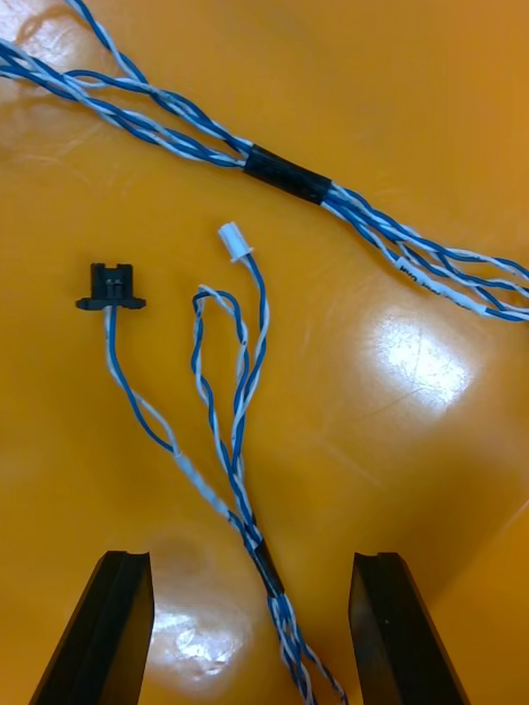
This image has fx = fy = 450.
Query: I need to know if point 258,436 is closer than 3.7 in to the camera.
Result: Nope
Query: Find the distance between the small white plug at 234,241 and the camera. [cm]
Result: 10.2 cm
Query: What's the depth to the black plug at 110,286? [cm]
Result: 10.0 cm
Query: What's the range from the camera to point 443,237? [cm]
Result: 11.3 cm
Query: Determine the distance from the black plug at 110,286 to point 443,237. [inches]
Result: 3.2 in
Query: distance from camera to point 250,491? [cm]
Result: 12.1 cm
